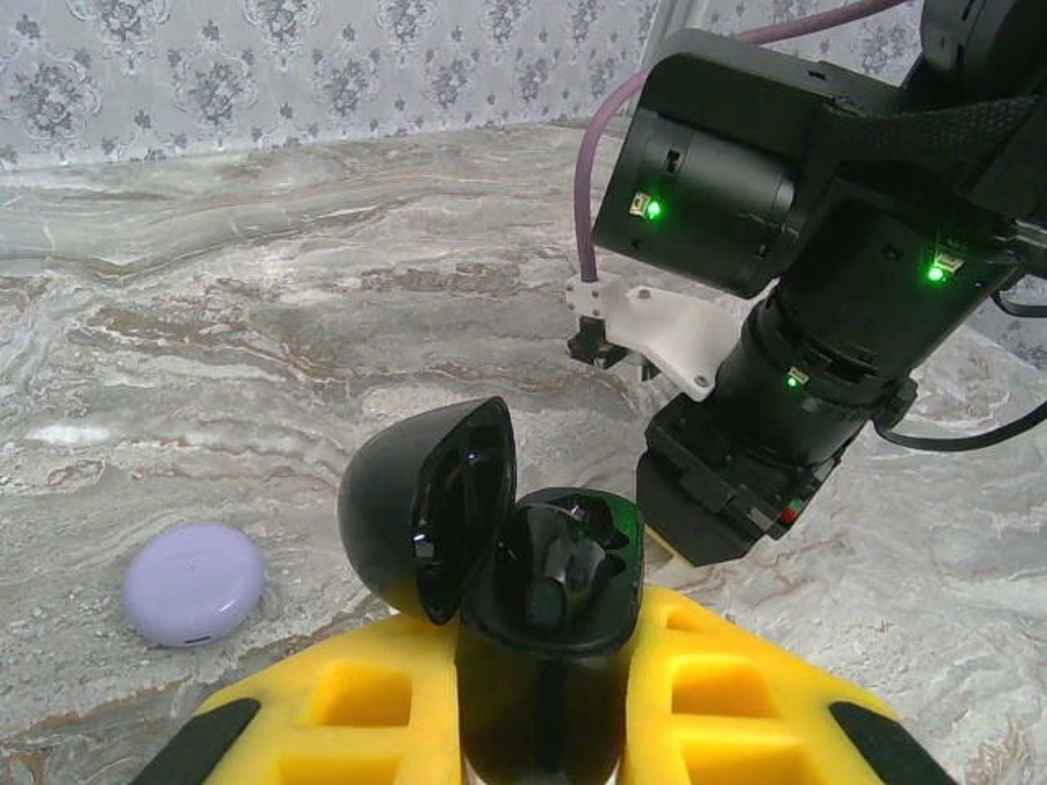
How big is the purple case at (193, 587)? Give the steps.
Actual span ≈ 4.8 cm
Edges: (183, 526), (203, 644)
Span in pixels = √((203 − 183)² + (644 − 526)²) = 120 px
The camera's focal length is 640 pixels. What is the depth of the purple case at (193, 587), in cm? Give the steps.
Depth = focal length × actual span / span in pixels = 640 × 4.8 / 120 = 25.6 cm
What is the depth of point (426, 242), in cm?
48.9
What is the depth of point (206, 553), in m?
0.251
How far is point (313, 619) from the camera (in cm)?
26.3
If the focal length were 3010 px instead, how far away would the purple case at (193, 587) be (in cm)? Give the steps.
Depth = focal length × actual span / span in pixels = 3010 × 4.8 / 120 = 120.4 cm
